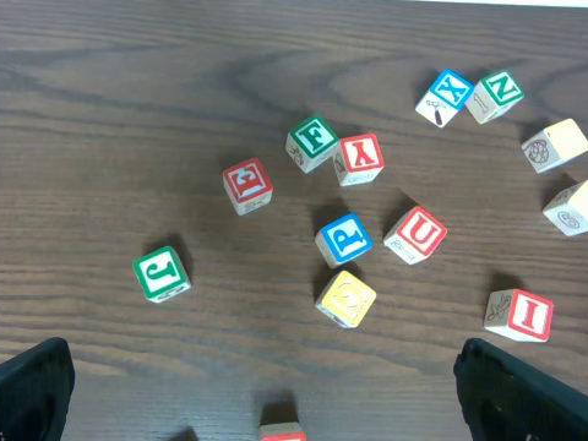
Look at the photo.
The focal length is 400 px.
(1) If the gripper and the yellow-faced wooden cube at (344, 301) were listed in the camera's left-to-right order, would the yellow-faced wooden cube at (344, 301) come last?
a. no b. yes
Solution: b
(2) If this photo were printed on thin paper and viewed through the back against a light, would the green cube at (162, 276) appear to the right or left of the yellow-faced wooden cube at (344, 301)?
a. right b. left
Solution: a
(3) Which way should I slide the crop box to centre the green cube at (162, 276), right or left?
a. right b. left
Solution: b
